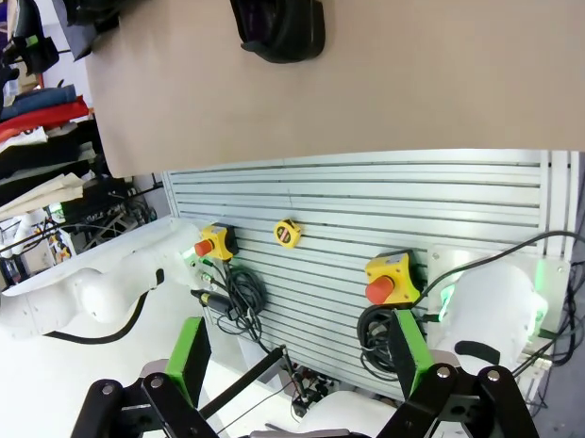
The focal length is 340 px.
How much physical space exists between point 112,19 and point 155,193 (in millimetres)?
2486

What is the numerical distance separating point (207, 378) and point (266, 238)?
0.736 meters

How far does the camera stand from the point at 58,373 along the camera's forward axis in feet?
4.629

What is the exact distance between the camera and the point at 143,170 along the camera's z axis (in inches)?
31.62

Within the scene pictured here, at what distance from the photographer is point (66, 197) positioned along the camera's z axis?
1548 millimetres

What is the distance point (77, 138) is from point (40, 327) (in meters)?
1.308

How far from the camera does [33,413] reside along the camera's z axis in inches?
49.20

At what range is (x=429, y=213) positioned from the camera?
20.68 inches

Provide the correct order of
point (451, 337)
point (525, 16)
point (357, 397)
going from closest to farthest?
point (525, 16) → point (451, 337) → point (357, 397)

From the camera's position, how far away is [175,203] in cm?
103.1

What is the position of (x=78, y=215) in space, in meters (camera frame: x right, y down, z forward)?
(-1.696, -0.033, 2.357)

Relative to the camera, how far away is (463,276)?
1.595 ft

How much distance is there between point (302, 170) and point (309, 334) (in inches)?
17.04

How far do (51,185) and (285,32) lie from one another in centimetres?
168.1

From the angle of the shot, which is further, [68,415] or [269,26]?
[68,415]

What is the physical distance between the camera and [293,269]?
79.0cm

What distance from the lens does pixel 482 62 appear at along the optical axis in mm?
282

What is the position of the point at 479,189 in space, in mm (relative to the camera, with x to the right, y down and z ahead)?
(279, -44, 457)

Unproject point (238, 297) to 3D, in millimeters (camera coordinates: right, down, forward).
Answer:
(-152, 219, 934)

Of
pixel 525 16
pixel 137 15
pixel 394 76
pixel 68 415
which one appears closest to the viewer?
pixel 525 16

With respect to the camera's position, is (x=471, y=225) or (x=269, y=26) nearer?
(x=269, y=26)

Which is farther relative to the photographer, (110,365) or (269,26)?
(110,365)

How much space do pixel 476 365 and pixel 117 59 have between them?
3.095 ft
